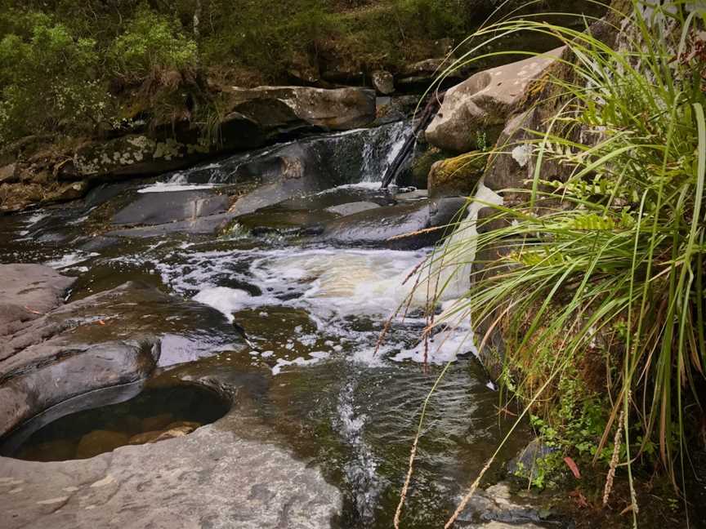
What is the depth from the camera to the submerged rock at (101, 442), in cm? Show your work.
Opposite edges: (75, 451), (127, 435)
Real size parallel to the image plane: about 30.6 cm
Apparent size = sqrt((127 - 75)^2 + (451 - 435)^2) = 54 px
Focal length: about 550 px
Distance from the camera = focal length * real size / apparent size = 550 * 30.6 / 54 = 311.7 cm
